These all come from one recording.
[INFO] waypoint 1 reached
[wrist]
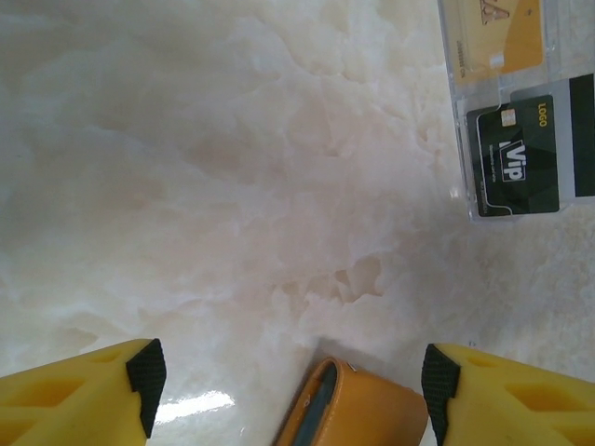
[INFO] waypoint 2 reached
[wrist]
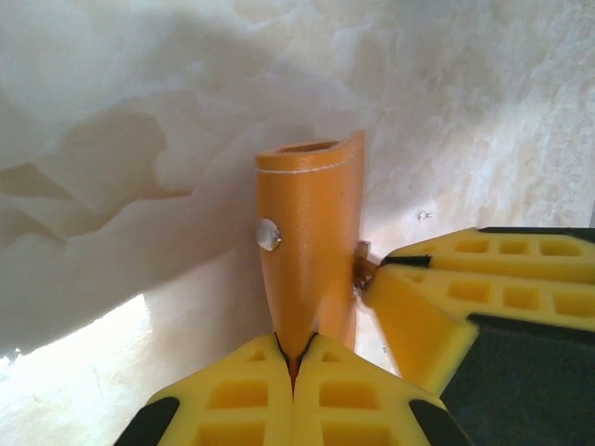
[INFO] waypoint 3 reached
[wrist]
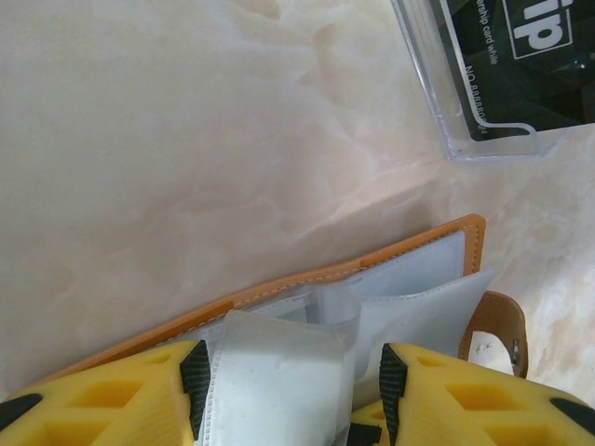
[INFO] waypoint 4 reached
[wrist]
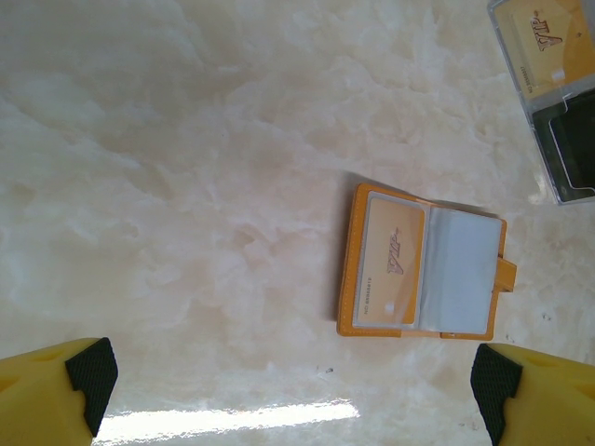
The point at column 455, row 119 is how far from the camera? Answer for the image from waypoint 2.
About 20.0 centimeters
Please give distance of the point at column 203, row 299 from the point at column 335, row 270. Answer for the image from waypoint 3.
About 4.6 centimeters
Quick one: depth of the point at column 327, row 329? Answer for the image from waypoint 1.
About 20.6 centimeters
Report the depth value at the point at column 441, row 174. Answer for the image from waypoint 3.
About 14.4 centimeters
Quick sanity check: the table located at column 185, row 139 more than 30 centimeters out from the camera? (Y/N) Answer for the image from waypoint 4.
N
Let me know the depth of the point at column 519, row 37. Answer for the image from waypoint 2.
About 22.8 centimeters
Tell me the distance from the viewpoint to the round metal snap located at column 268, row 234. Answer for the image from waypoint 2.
About 8.0 centimeters
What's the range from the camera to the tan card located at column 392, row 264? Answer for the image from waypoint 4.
About 26.2 centimeters
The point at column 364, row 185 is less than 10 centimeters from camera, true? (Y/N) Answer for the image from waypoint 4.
N
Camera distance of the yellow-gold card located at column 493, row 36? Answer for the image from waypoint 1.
About 24.9 centimeters
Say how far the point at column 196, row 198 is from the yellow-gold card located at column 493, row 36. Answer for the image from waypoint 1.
About 23.1 centimeters
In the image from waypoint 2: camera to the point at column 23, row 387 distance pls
About 8.9 centimeters
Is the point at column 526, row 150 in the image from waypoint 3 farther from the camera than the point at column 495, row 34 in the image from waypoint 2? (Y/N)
N
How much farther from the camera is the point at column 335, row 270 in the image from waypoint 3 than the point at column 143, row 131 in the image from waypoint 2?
3.1 centimeters
